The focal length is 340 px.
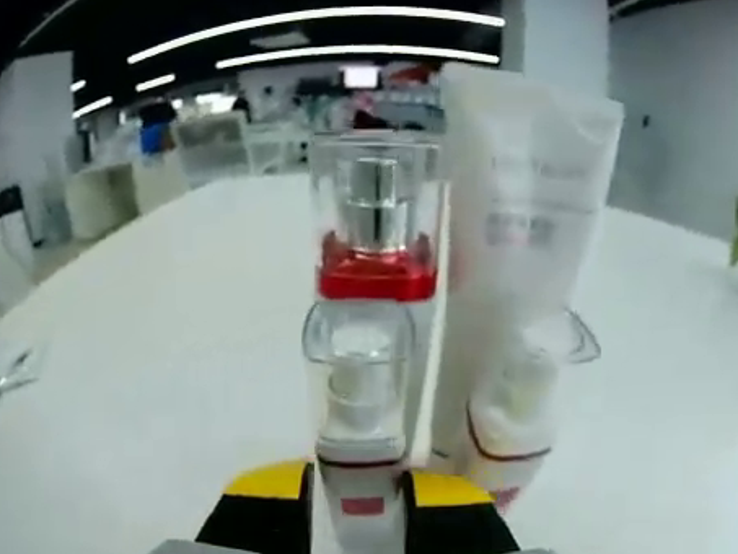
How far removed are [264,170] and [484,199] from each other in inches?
74.98

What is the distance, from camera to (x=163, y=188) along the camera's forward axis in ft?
7.295

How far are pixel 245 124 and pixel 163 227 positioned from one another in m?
1.199

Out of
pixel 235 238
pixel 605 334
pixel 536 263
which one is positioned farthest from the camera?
pixel 235 238

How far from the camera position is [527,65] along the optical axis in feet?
6.458

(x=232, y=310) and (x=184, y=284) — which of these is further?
(x=184, y=284)

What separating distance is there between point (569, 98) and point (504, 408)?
9.3 centimetres

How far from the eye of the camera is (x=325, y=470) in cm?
9.2

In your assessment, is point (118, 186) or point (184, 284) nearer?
point (184, 284)

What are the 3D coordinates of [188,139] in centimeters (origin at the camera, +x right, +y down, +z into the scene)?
(-94.5, -75.2, 154.9)

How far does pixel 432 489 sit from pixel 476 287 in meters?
0.059

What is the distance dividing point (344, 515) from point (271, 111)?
5201 mm

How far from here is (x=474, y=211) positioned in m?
0.089

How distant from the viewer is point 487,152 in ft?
0.277

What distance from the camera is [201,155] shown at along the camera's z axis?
162.4cm

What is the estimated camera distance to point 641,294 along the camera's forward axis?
36.2cm

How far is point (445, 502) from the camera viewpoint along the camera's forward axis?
0.076m

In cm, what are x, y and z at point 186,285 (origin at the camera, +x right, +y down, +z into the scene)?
(-20.7, 0.7, 35.4)

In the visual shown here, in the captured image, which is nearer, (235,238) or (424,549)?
(424,549)

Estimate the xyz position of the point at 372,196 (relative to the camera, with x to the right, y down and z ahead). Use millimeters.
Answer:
(1, -23, 95)

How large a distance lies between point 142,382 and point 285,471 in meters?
0.201

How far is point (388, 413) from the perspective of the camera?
0.090 metres

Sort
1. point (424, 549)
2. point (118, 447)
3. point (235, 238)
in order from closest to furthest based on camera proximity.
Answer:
point (424, 549), point (118, 447), point (235, 238)
